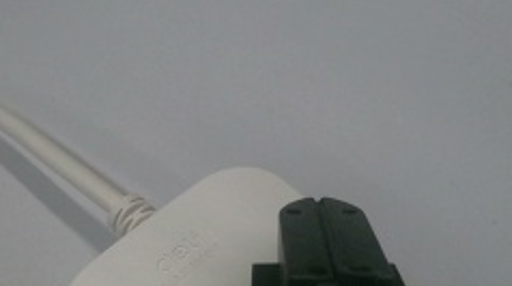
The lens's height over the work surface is 5 inches.
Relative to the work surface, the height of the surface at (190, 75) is 0 inches.
